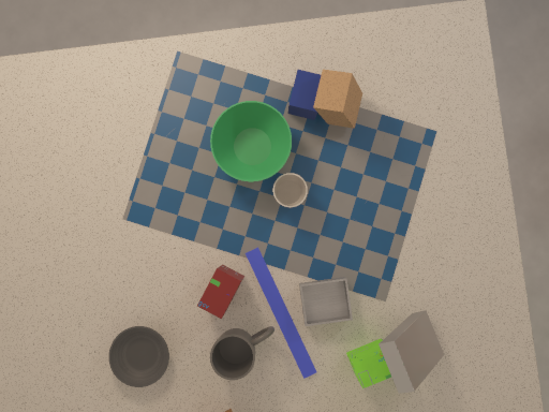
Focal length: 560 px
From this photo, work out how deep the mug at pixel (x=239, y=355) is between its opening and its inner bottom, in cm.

8cm

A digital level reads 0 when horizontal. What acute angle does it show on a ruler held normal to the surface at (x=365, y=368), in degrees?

90 degrees

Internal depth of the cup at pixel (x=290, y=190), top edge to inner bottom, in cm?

5cm

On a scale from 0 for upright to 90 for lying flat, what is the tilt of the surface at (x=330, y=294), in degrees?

90 degrees

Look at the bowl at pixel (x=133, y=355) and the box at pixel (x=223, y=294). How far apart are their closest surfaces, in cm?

9cm

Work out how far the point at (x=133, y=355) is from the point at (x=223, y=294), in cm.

23cm

